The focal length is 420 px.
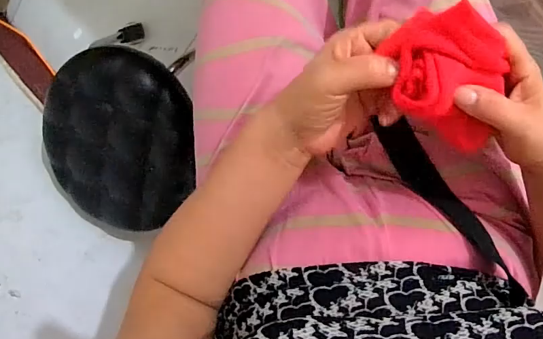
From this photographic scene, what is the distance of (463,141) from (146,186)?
0.532 m

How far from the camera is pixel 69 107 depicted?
661mm

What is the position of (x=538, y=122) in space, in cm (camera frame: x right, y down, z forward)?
(19.1, -2.9, 25.8)

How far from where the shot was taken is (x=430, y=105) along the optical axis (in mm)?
257

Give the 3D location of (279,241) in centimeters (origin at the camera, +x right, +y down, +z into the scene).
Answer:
(0.5, 6.1, 35.6)

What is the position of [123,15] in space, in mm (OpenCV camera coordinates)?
(-359, -327, 881)

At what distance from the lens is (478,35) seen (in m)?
0.235

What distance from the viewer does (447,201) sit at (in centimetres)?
34.7

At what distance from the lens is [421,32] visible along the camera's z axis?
247 millimetres

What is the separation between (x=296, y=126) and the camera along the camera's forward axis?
30.4 cm

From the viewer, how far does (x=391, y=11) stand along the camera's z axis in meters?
0.365

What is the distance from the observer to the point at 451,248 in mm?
312

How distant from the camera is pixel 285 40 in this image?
378mm

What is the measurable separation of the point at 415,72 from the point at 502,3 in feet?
0.975
